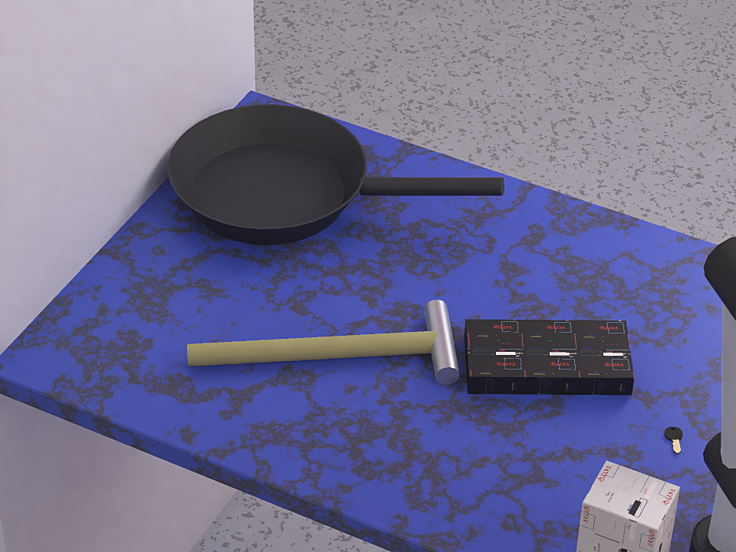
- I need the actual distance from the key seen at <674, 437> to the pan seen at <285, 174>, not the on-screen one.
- 2.0 feet
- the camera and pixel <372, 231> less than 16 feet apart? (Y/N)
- Y
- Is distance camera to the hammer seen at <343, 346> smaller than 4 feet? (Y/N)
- N
